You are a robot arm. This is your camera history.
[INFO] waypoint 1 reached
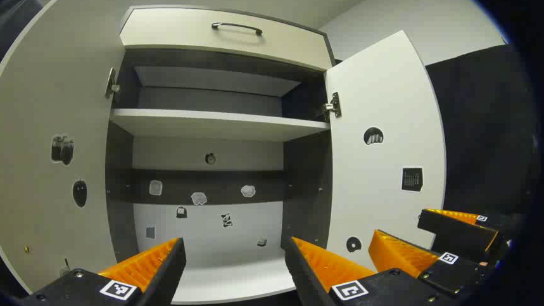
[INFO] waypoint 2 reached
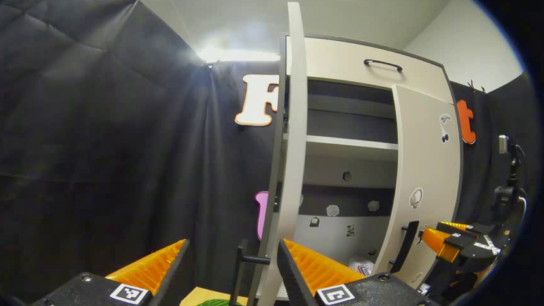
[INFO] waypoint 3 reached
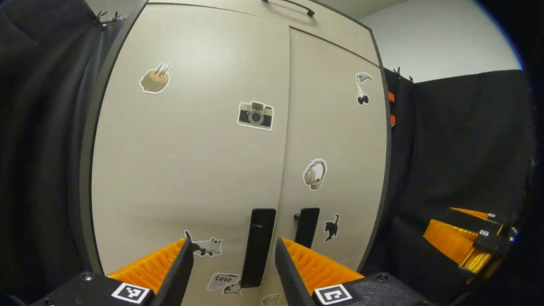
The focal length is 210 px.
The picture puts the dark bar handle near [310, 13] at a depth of 31 centimetres.
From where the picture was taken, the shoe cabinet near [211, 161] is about 22 centimetres away.
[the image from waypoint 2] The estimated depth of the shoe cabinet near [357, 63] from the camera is 43 centimetres.
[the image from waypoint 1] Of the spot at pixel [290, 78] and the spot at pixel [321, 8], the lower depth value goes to the spot at pixel [290, 78].
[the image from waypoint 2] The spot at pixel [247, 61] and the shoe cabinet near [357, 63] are 68 centimetres apart.
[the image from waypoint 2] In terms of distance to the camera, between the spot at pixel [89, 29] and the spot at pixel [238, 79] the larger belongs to the spot at pixel [238, 79].
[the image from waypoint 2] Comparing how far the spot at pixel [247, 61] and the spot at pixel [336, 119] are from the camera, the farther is the spot at pixel [247, 61].
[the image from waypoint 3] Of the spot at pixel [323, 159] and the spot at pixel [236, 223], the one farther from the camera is the spot at pixel [323, 159].
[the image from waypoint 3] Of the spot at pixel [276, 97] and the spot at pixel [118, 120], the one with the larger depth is the spot at pixel [276, 97].
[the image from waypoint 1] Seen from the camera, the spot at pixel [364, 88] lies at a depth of 34 centimetres.
